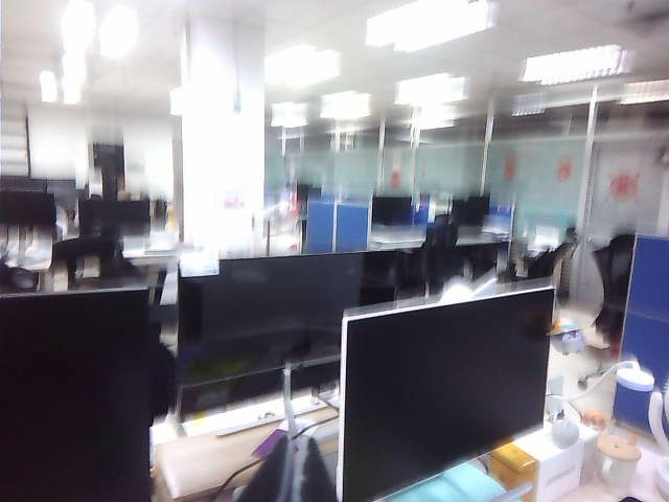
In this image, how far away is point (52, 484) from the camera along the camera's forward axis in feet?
1.939

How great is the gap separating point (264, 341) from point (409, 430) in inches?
15.12

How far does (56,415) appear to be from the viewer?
58.2 cm

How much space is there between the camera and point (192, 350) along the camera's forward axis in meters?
0.956

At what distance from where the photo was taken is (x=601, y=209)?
4771 mm

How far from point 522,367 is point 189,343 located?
2.206 ft

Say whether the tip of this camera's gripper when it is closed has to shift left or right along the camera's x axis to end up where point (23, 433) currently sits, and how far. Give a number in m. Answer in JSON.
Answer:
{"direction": "left", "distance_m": 0.377}

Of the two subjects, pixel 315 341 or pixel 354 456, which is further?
pixel 315 341

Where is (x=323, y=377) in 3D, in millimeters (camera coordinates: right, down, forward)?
(-48, 299, 1139)

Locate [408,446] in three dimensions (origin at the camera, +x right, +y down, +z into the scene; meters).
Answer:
(0.110, 0.330, 0.810)

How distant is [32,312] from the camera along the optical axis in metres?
0.558

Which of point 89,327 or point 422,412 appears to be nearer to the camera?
point 89,327

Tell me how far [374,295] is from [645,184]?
14.235ft

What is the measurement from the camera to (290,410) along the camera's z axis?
105.1cm

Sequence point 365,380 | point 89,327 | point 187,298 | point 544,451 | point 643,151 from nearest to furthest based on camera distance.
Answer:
point 89,327, point 365,380, point 187,298, point 544,451, point 643,151

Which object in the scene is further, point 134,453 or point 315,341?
point 315,341

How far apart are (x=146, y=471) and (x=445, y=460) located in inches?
20.33

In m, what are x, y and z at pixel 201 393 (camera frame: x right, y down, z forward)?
(-0.291, 0.289, 0.975)

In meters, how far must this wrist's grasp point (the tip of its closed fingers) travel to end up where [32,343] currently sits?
0.593

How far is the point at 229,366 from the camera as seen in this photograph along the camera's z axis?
3.296ft

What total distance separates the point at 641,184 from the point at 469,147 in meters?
1.854

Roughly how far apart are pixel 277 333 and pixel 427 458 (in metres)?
0.408

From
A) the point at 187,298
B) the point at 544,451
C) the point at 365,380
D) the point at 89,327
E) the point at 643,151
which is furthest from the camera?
the point at 643,151

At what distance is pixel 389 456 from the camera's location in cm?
78.9

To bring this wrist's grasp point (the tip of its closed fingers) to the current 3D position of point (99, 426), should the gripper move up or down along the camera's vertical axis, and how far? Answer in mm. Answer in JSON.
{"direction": "down", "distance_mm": 180}

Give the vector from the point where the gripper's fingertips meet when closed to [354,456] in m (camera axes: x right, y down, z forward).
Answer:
(0.027, 0.282, 0.652)

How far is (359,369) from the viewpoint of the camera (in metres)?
0.730
